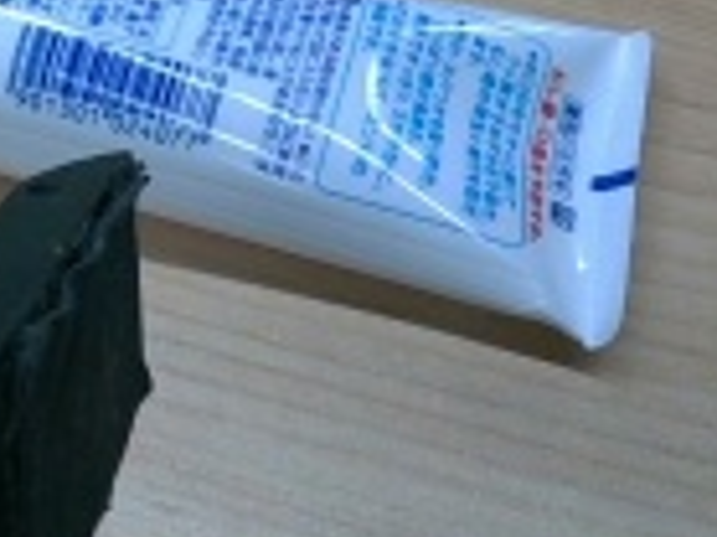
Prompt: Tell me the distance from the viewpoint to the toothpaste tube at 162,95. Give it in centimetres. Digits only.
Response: 16.5

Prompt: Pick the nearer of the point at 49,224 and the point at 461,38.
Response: point at 49,224

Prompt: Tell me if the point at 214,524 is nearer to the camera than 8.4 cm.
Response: nope

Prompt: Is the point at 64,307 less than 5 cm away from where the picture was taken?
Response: nope

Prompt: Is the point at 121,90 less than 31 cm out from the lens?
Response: yep

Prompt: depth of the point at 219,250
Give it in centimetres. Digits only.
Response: 18.2

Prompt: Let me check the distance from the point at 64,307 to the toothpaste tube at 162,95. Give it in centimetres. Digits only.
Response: 9.0

